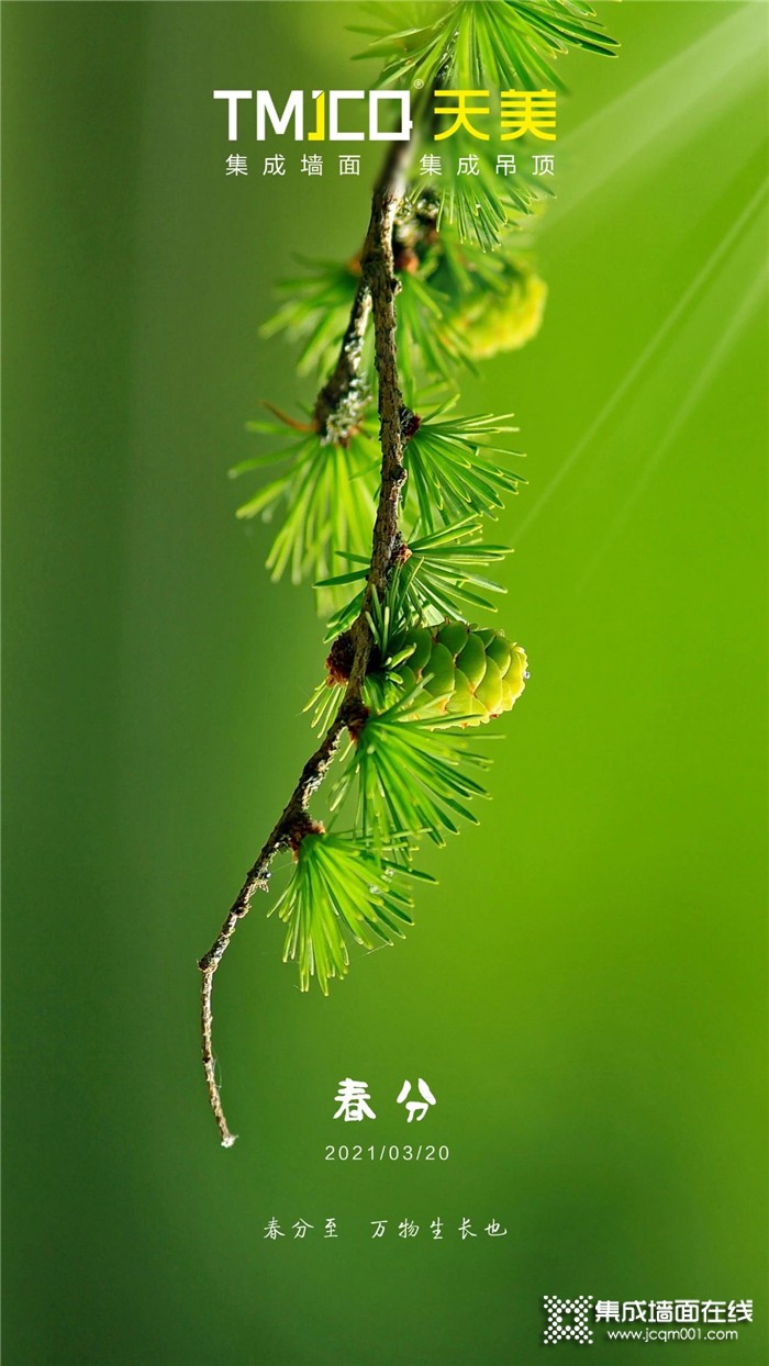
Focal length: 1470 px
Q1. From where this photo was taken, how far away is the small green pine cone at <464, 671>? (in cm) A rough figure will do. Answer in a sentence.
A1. The camera is separated from the small green pine cone at <464, 671> by 32 cm.

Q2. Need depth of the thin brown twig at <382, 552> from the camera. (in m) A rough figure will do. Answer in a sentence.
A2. The distance between the lens and the thin brown twig at <382, 552> is 0.32 m.

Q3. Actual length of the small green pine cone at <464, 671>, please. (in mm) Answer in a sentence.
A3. Physically, the small green pine cone at <464, 671> is about 28 mm in length.

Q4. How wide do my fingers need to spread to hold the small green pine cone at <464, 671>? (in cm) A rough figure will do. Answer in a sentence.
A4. The small green pine cone at <464, 671> measures 2 cm across.

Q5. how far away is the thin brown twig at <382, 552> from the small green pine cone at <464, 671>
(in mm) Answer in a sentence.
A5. The 3D distance between the small green pine cone at <464, 671> and the thin brown twig at <382, 552> comes to 32 mm.

